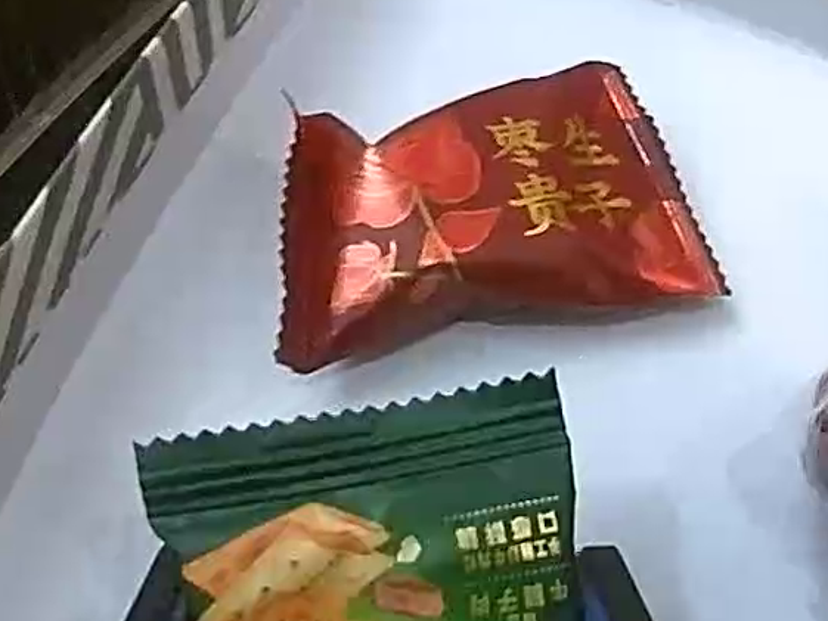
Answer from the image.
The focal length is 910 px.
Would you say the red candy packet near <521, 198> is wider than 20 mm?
Yep.
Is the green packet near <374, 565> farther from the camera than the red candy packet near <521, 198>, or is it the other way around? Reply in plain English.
Of the green packet near <374, 565> and the red candy packet near <521, 198>, the more distant from the viewpoint is the red candy packet.
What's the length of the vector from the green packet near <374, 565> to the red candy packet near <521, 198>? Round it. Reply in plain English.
The Euclidean distance from the green packet near <374, 565> to the red candy packet near <521, 198> measures 7 cm.
